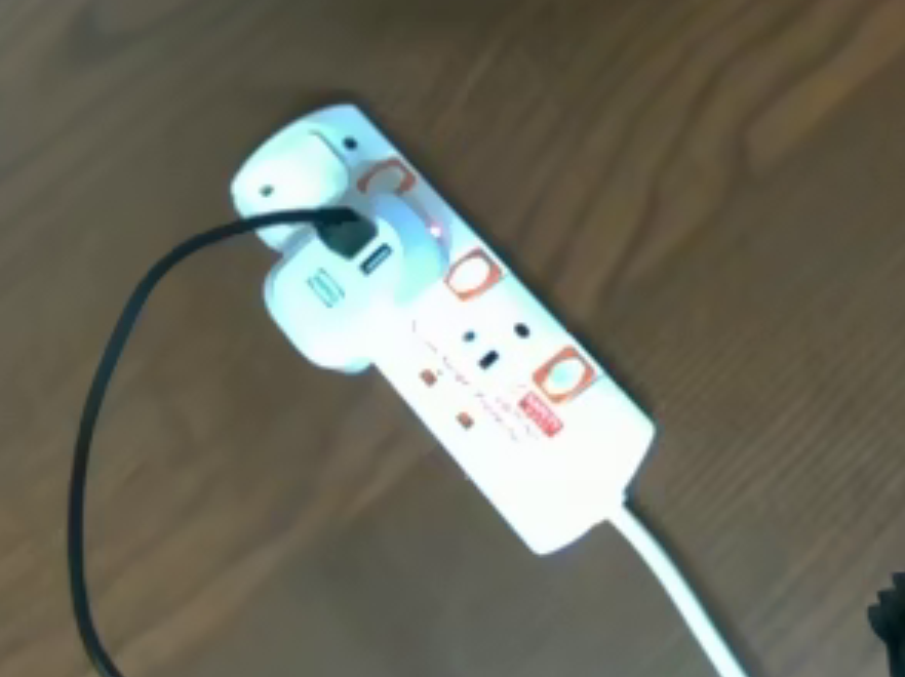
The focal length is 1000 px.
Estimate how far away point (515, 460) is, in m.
0.38
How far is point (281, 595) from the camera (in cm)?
42.2
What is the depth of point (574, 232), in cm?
42.0
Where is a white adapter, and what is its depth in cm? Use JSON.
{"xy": [401, 296], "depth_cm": 37.8}
